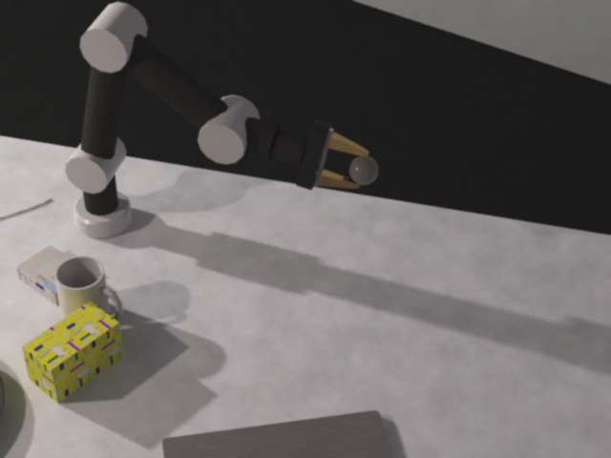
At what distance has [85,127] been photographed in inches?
63.80

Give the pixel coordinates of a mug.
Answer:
(83, 277)

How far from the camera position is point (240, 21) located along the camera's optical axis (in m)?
3.773

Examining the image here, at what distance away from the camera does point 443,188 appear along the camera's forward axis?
3098mm

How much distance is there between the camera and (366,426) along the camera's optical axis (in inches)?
57.24

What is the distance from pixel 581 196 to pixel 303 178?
175.0cm

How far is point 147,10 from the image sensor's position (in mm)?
3808

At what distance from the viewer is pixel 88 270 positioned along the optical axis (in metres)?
1.593

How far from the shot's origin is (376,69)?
11.704 ft

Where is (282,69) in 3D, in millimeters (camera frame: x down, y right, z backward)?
(-543, -79, -3549)

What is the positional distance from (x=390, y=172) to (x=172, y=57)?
36.73 inches

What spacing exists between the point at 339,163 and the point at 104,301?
1.676 metres

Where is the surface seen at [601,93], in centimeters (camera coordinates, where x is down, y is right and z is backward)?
(-45.2, 99.3, -349.8)

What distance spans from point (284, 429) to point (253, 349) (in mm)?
165

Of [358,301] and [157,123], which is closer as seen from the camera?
[358,301]

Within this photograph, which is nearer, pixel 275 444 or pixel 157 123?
pixel 275 444

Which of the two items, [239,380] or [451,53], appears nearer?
[239,380]

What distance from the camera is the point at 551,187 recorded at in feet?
10.227
